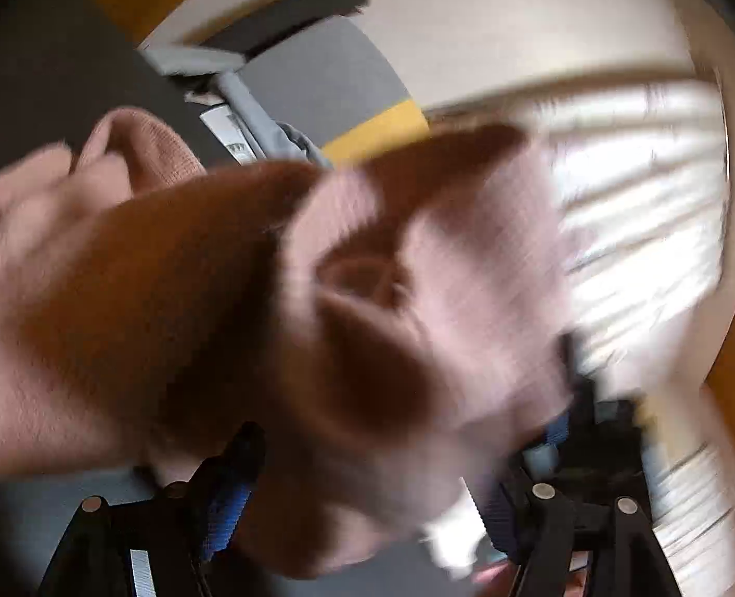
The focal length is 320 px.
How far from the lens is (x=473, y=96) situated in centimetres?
104.1

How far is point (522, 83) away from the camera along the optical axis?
973 millimetres

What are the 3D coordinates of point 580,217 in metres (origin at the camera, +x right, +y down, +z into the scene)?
(0.963, -0.396, 1.196)

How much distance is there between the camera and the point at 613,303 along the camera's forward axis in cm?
147.3

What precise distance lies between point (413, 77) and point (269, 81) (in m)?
0.55

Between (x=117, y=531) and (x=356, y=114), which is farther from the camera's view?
(x=356, y=114)

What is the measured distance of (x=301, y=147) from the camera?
871mm

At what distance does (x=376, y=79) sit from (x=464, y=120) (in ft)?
1.23

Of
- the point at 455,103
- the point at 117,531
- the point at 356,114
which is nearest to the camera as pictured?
the point at 117,531

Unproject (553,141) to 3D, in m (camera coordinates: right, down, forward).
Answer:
(0.724, -0.641, 1.002)

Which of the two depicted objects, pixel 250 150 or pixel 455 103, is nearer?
pixel 250 150

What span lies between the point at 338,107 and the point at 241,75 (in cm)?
32.4

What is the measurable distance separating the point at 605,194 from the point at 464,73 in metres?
0.80

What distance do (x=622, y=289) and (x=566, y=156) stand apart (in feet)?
2.95

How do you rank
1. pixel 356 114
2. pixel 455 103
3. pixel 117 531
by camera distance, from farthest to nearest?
1. pixel 455 103
2. pixel 356 114
3. pixel 117 531

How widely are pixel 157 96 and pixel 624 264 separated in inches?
75.74

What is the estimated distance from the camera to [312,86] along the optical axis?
810 millimetres

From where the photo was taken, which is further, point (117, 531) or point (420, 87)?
point (420, 87)

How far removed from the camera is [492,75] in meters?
0.97

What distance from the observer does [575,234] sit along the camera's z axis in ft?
4.11

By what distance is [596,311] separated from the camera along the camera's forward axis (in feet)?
4.97

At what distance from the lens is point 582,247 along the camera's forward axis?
128.9 centimetres

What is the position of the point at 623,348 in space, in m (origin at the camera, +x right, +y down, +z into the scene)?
(1.831, 0.287, 1.735)
